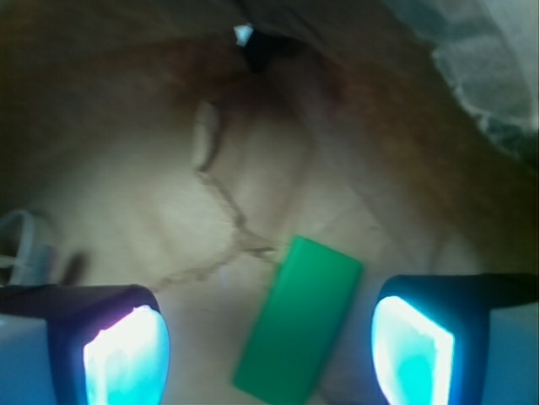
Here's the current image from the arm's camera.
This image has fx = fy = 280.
<question>For this image, is the camera closer to the spot at (180,72) or not, when compared with the spot at (305,357)?</question>
<answer>no</answer>
<question>Where along the depth axis is the spot at (153,245), counting from the camera? No need to be exact.</question>
<answer>Looks like 125 mm.</answer>
<question>What's the distance to the spot at (14,252) from the camera position? No need to be exact.</question>
<answer>129 mm, roughly.</answer>
<question>For this image, determine the depth of the spot at (156,118). No need to be exact.</question>
<answer>I'd estimate 133 mm.</answer>
<question>For this image, determine the depth of the spot at (111,184). No need to be exact.</question>
<answer>About 132 mm.</answer>
<question>does the spot at (179,267) exceed 70 mm in distance from the camera</question>
<answer>yes</answer>
<question>distance from the spot at (180,72) to the spot at (111,184)? No need to be exact.</question>
<answer>I'd say 62 mm.</answer>
